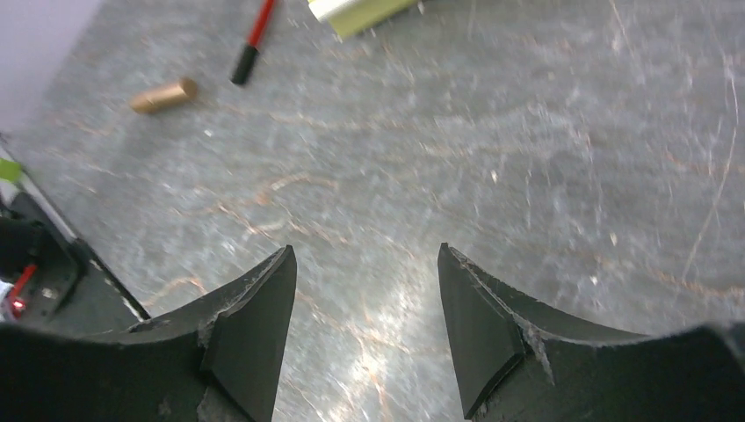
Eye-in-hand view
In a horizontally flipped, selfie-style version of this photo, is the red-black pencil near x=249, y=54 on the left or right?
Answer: Right
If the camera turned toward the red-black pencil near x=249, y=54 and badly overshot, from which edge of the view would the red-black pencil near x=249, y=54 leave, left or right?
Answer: Right
